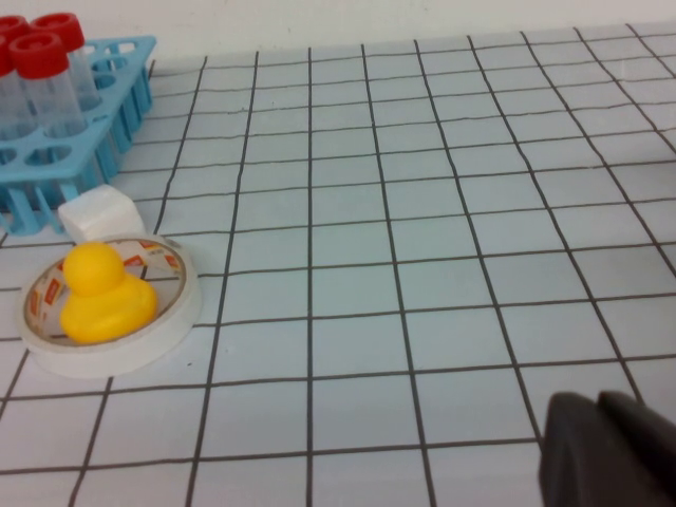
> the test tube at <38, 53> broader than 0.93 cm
Yes.
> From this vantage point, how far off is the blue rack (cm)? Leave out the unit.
32.2
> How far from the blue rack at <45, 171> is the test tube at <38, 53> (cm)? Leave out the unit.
5.8
